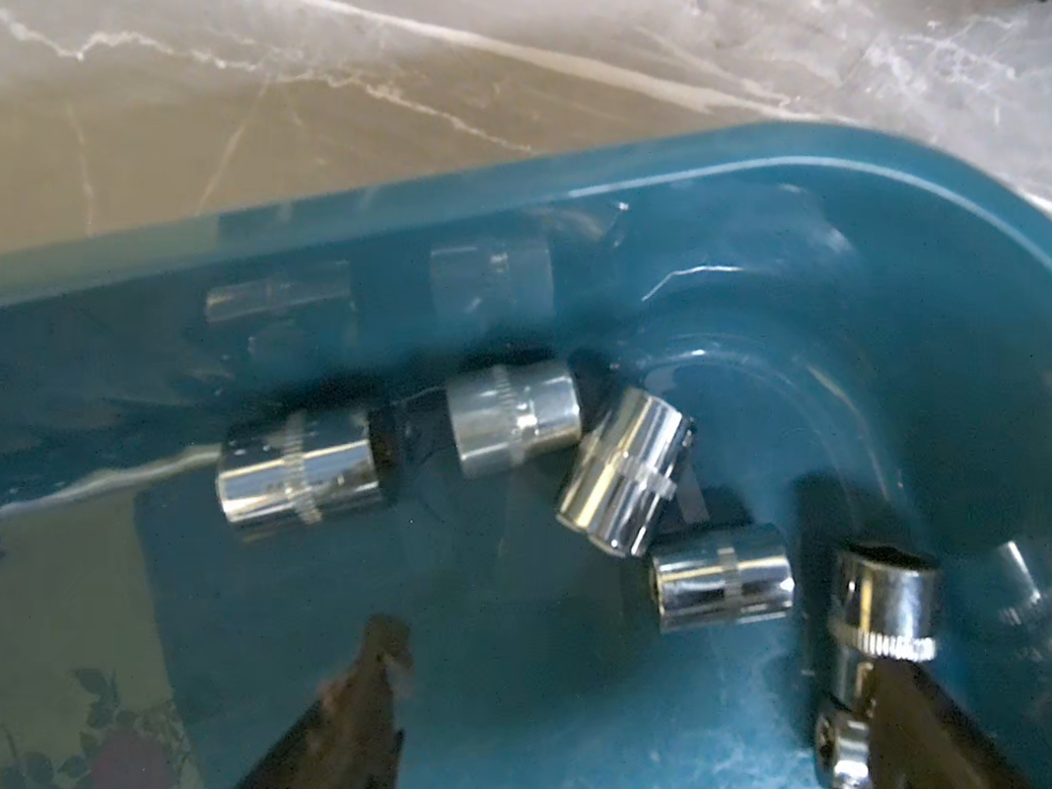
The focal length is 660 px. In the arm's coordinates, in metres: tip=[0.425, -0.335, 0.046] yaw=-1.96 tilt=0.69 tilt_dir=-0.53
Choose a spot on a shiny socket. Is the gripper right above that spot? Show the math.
Shiny socket: at (615, 492)
Spot straight below the gripper: (604, 641)
Gap right in the image ≈ 0.000 m
Gap up in the image ≈ 0.026 m
Image right, in the arm's axes = (cos(yaw), sin(yaw)) = (cos(-1.96), sin(-1.96)) = (-0.379, -0.925)
Image up, in the arm's axes = (-sin(yaw), cos(yaw)) = (0.925, -0.379)
Move = gap right × image right + gap up × image up = 0.000 × (-0.379, -0.925) + 0.026 × (0.925, -0.379) = (0.024, -0.010) m
Goal = tip + move = (0.425, -0.335) + (0.024, -0.010) = (0.449, -0.345) m
Distance to move = √(0.024² + (-0.010)²) = 0.026 m
Lined up (within 0.02 m)? 0.026 ≥ 0.02, so no
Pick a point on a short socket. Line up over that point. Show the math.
Short socket: at (511, 405)
Spot straight below the gripper: (604, 641)
Gap right in the image ≈ -0.019 m
Gap up in the image ≈ 0.040 m
Image right, in the arm's axes = (cos(yaw), sin(yaw)) = (cos(-1.96), sin(-1.96)) = (-0.379, -0.925)
Image up, in the arm's axes = (-sin(yaw), cos(yaw)) = (0.925, -0.379)
Move = gap right × image right + gap up × image up = -0.019 × (-0.379, -0.925) + 0.040 × (0.925, -0.379) = (0.044, 0.002) m
Goal = tip + move = (0.425, -0.335) + (0.044, 0.002) = (0.469, -0.333) m
Distance to move = √(0.044² + 0.002²) = 0.044 m
Already lined up (within 0.02 m)? 0.044 ≥ 0.02, so no
